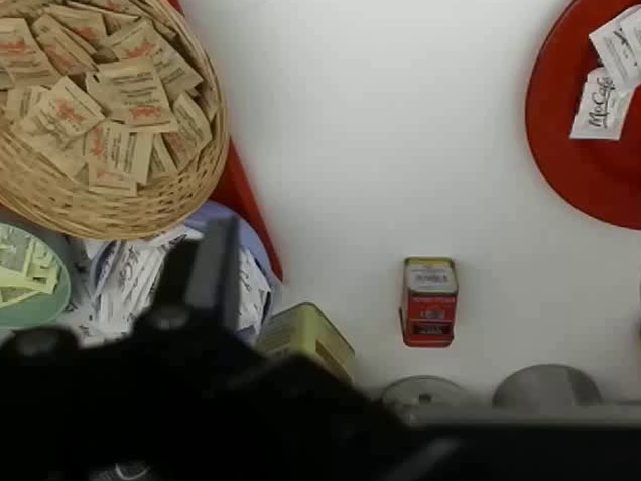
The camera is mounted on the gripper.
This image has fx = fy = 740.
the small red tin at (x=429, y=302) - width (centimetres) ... 5
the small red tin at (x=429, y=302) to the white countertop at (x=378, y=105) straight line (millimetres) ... 187
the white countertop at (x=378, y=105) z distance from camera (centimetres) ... 59
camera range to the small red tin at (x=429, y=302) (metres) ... 0.65
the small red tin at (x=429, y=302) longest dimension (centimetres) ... 8
